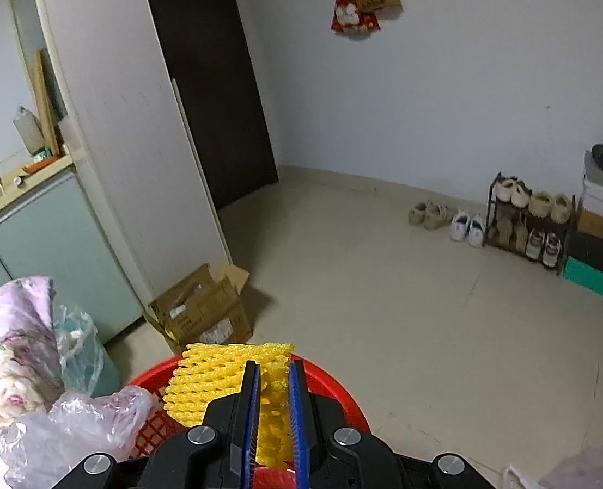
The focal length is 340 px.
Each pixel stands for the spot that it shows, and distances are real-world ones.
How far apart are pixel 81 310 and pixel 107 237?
28.6 cm

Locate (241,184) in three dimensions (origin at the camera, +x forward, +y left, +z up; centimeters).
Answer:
(226.7, 40.5, 41.8)

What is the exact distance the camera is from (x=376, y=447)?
0.067m

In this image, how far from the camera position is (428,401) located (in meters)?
0.828

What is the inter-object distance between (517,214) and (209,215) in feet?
4.102

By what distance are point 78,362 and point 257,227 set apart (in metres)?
1.198

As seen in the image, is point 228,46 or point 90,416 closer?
point 90,416

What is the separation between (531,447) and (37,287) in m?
1.191

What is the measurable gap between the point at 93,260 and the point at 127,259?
0.673 ft

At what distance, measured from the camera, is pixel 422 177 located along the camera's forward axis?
5.771 feet

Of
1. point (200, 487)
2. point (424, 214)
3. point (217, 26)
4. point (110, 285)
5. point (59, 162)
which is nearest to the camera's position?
point (200, 487)

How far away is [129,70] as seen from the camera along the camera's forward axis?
0.760 m

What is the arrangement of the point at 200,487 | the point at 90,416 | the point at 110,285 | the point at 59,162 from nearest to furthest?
the point at 200,487
the point at 90,416
the point at 59,162
the point at 110,285

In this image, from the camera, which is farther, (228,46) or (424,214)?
(228,46)

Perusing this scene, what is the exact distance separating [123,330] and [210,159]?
3.992 feet

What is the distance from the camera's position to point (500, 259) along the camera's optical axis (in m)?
1.300

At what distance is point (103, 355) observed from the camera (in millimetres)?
944

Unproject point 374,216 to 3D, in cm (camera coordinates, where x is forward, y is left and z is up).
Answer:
(175.7, -38.7, 15.2)

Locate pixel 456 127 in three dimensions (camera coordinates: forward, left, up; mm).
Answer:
(1466, -767, 600)

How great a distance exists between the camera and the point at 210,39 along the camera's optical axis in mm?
1764

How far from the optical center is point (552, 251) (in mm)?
1134

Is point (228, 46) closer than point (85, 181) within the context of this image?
No

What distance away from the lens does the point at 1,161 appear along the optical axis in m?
1.055
